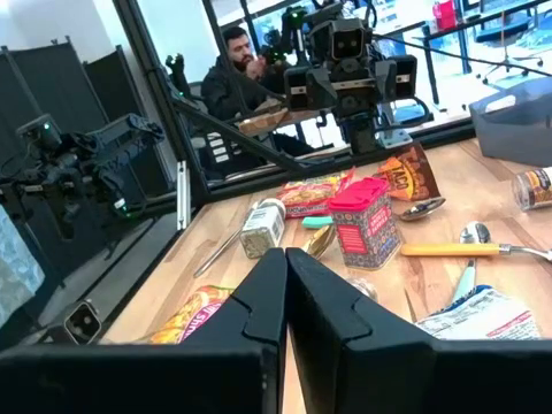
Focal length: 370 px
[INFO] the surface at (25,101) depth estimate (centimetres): 222
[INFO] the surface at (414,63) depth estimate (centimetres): 54
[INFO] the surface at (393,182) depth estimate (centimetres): 55
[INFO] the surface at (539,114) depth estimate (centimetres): 54
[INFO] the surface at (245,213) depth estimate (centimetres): 71
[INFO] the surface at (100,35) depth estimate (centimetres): 282
